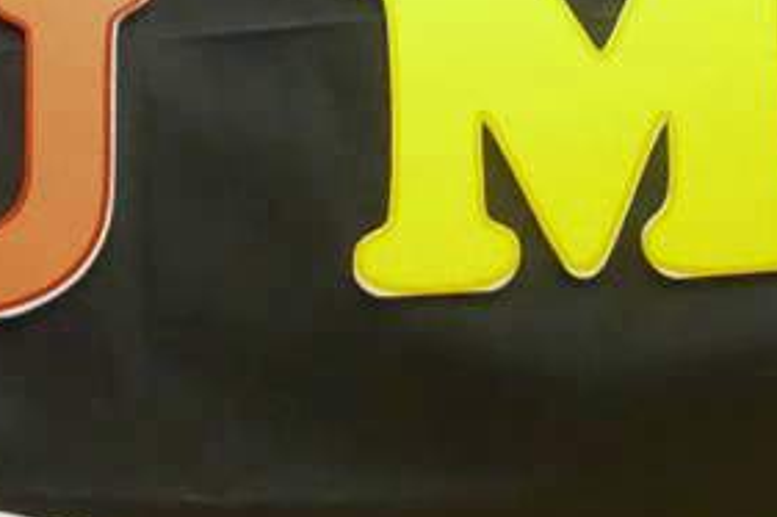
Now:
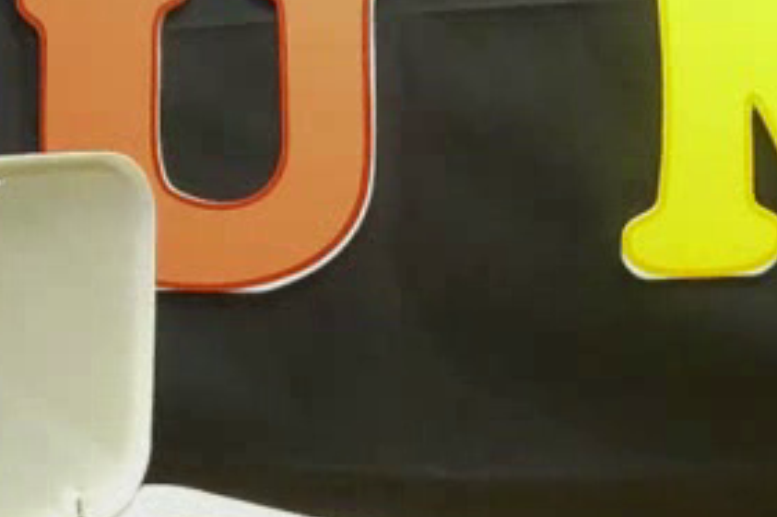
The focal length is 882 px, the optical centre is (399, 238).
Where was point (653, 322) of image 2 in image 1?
[393, 339]
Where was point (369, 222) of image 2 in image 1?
[108, 245]
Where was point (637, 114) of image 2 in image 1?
[368, 134]
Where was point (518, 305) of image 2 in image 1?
[256, 325]
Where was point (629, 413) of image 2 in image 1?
[371, 432]
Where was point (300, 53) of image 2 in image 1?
[44, 81]
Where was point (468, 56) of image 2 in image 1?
[207, 80]
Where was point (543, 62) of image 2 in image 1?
[278, 84]
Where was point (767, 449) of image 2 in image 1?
[520, 466]
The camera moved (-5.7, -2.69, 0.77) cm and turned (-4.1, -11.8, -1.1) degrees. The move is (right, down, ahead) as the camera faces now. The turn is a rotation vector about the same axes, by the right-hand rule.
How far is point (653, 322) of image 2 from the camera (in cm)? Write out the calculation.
Same point in image 1: (393, 339)
Lens distortion: too large to triangulate
Depth by eye ≈ 56.3 cm
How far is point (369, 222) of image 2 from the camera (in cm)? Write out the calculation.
Same point in image 1: (108, 245)
Lens distortion: too large to triangulate
Depth by eye ≈ 59.1 cm
